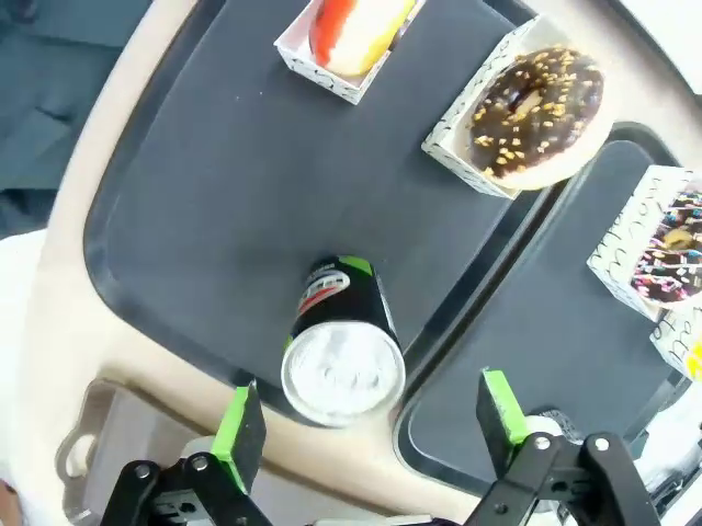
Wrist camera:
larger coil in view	nope
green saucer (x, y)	not found
pixel of the can	(342,355)
